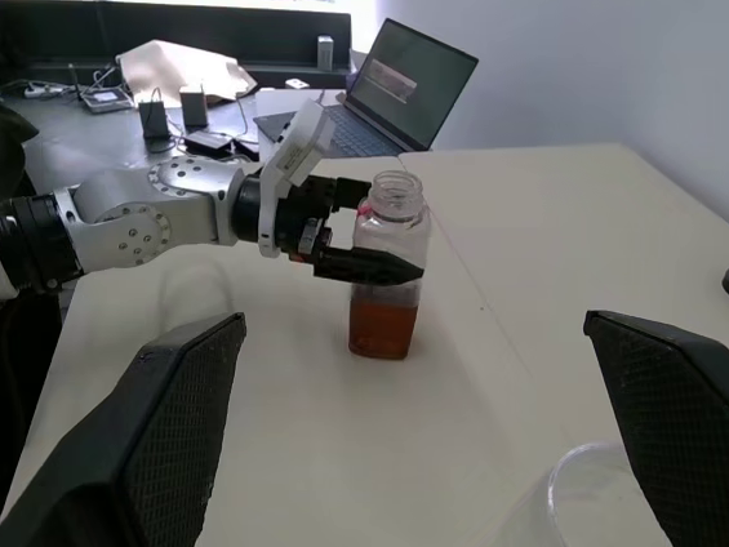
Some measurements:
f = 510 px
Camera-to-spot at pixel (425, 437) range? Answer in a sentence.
The spot at pixel (425, 437) appears at a camera distance of 375 millimeters.
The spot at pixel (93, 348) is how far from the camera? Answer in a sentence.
Judging by eye, the spot at pixel (93, 348) is 420 millimeters from the camera.
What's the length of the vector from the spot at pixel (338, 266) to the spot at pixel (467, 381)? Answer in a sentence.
The Euclidean distance from the spot at pixel (338, 266) to the spot at pixel (467, 381) measures 154 millimeters.
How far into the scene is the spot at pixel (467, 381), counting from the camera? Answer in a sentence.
The spot at pixel (467, 381) appears at a camera distance of 420 millimeters.
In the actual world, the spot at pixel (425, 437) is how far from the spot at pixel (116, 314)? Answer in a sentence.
As the crow flies, the spot at pixel (425, 437) to the spot at pixel (116, 314) is 288 millimeters.
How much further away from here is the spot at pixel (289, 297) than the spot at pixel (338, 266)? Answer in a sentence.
With the spot at pixel (338, 266) set to zero depth, the spot at pixel (289, 297) sits at 124 millimeters.
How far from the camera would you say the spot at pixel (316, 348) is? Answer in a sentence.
The z-distance from the camera to the spot at pixel (316, 348) is 433 millimeters.
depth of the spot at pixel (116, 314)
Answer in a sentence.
Measured from the camera, the spot at pixel (116, 314) is 451 millimeters away.
